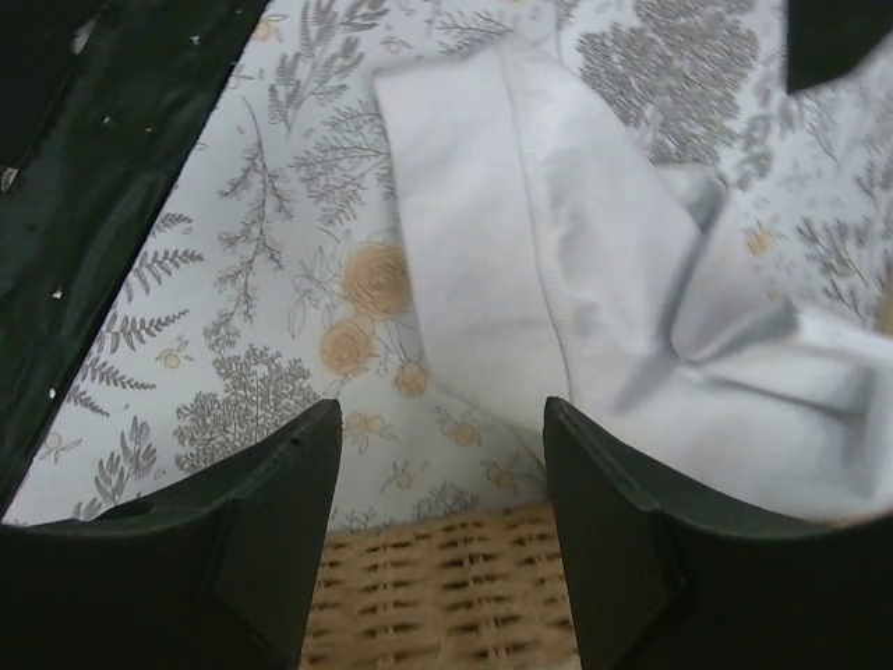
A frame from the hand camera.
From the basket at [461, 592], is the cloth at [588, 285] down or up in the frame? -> up
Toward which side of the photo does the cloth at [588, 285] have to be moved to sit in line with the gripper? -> left
